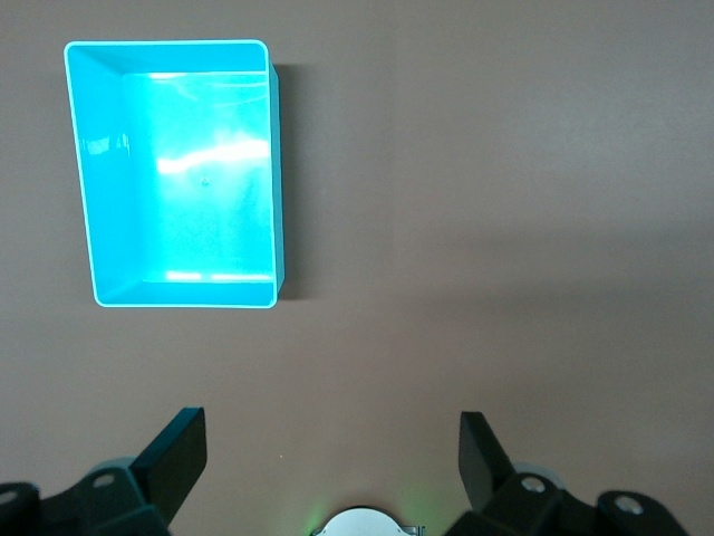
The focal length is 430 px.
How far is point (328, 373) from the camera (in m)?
0.677
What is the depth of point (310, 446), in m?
0.702
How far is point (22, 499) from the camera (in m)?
0.098
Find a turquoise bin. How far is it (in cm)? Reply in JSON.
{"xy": [176, 117], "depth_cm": 60.8}
